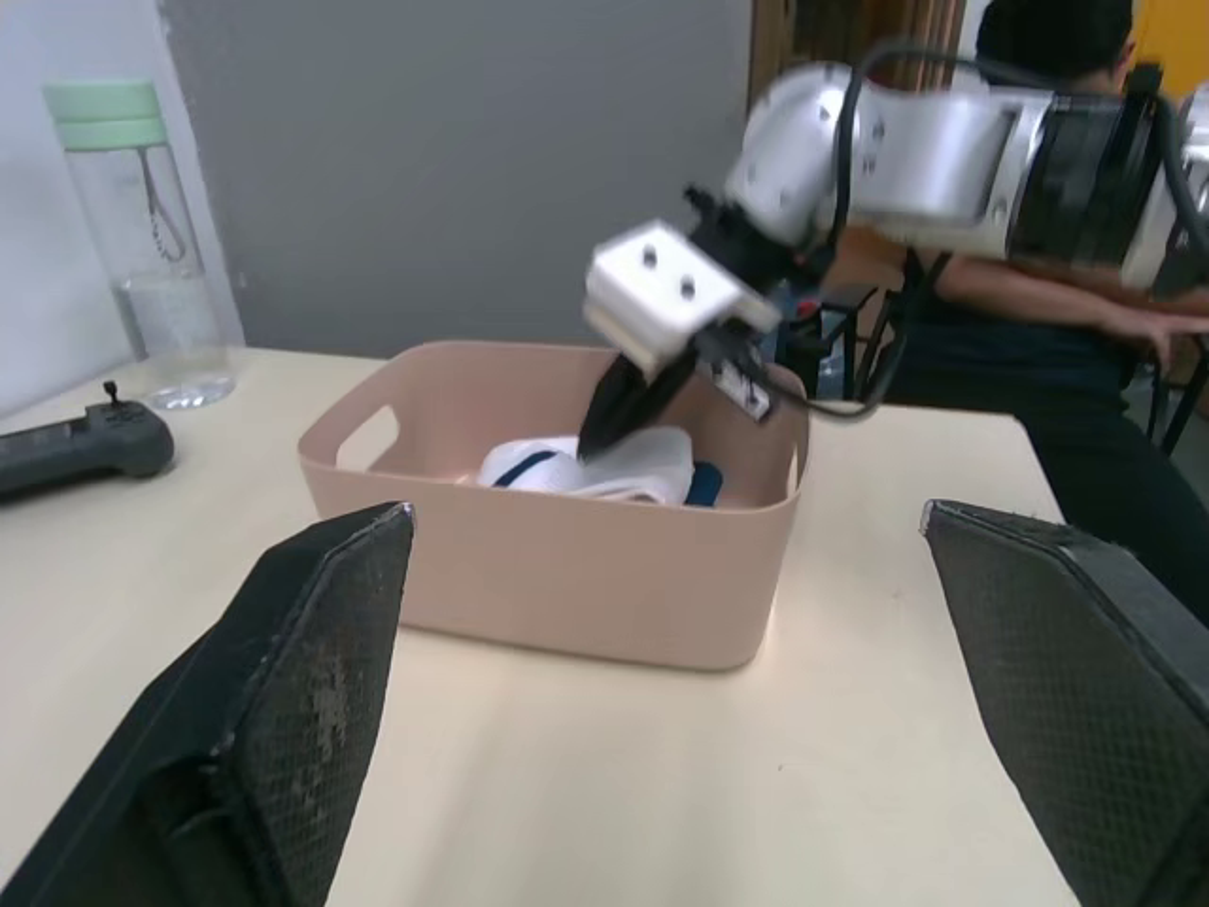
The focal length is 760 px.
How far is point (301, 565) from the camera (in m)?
0.07
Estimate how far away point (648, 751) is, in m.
0.31
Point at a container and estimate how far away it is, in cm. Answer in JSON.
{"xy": [110, 131], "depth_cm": 57.1}
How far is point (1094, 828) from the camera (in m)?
0.07
